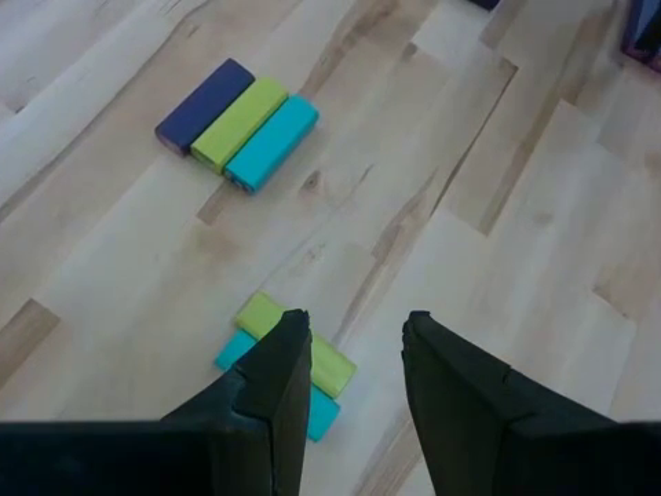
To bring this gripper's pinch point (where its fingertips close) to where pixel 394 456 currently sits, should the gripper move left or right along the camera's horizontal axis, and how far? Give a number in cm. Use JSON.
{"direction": "right", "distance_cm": 3.2}

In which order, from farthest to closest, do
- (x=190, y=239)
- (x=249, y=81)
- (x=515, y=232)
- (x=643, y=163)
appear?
(x=643, y=163)
(x=515, y=232)
(x=249, y=81)
(x=190, y=239)

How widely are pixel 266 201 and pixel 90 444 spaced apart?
27.1cm

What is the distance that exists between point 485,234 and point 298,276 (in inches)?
5.59

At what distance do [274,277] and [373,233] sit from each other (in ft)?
0.248

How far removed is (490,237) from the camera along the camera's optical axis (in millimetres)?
329

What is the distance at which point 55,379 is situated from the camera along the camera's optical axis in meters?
0.243

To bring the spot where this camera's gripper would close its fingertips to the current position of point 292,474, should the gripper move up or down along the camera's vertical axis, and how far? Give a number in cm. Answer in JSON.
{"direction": "down", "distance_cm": 1.9}

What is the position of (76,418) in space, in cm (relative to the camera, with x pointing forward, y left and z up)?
(24.0, 14.1, -9.4)

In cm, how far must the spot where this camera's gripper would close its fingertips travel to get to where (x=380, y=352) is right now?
18.6

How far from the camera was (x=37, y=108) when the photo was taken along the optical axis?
28.5cm

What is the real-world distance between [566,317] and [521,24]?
0.848ft

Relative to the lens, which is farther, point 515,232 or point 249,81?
point 515,232

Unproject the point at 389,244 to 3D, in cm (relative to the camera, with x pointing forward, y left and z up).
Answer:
(31.0, -4.0, 0.2)

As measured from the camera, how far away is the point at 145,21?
319 mm

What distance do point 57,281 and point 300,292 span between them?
0.479 feet

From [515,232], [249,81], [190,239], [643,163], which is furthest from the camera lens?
[643,163]

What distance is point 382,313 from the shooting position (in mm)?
295

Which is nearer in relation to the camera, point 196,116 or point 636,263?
point 196,116

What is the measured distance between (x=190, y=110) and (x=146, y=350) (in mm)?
156

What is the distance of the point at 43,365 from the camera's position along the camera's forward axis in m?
0.244

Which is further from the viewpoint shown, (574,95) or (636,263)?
(574,95)

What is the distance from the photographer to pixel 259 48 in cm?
33.3

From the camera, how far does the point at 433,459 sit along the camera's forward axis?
83mm

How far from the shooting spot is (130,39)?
0.312 metres

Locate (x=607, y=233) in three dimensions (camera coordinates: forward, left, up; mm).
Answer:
(352, -217, 11)

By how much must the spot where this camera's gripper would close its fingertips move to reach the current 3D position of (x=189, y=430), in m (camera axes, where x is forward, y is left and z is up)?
(-0.075, 0.018, 0.006)
